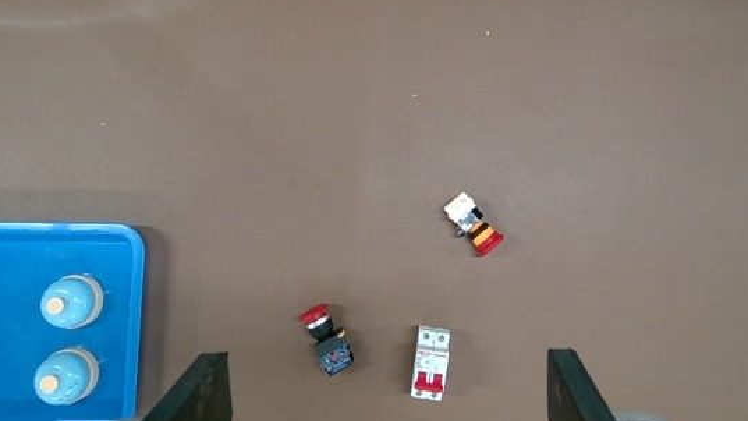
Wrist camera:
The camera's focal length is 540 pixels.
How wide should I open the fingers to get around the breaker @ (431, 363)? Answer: 3.7 cm
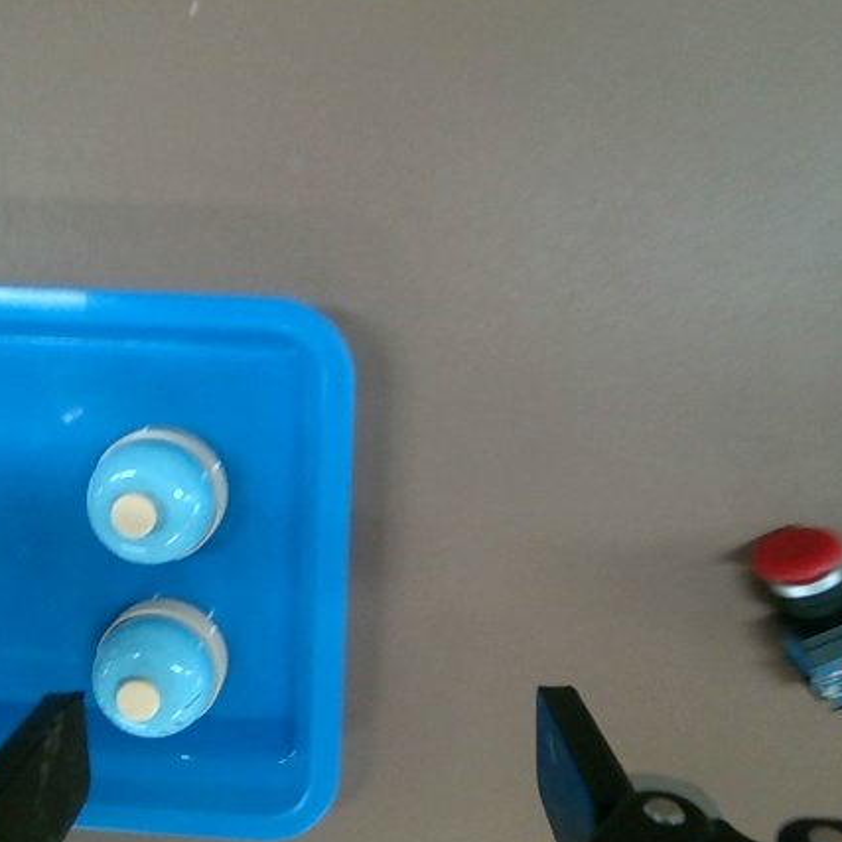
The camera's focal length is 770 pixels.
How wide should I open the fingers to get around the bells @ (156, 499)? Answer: 6.2 cm
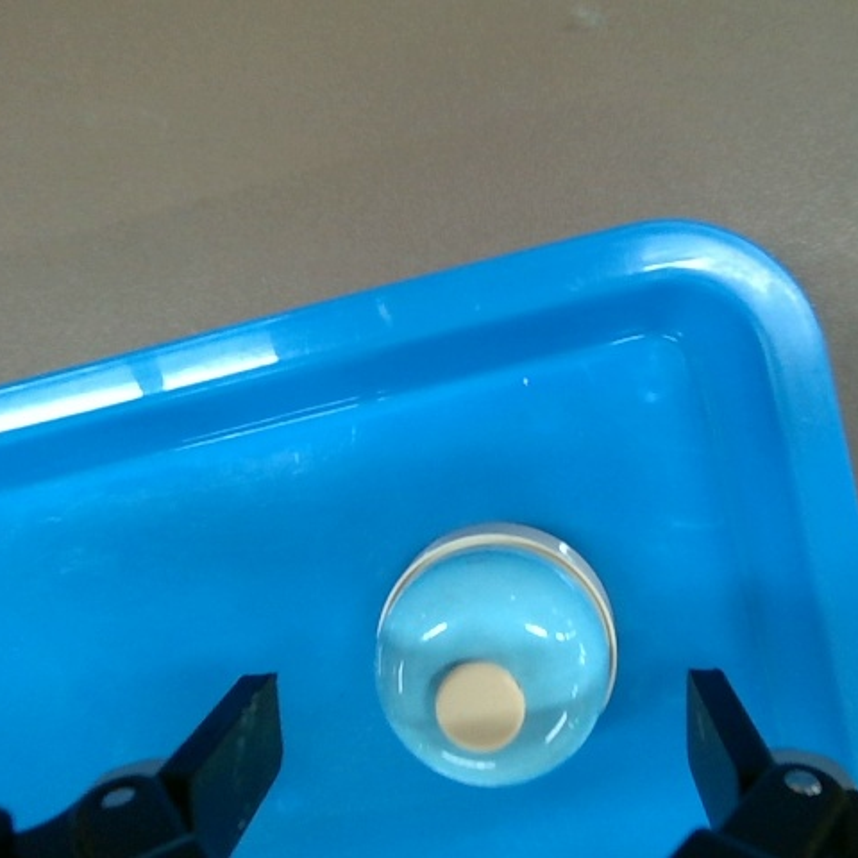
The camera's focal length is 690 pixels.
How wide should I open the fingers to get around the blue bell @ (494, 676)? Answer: 5.7 cm
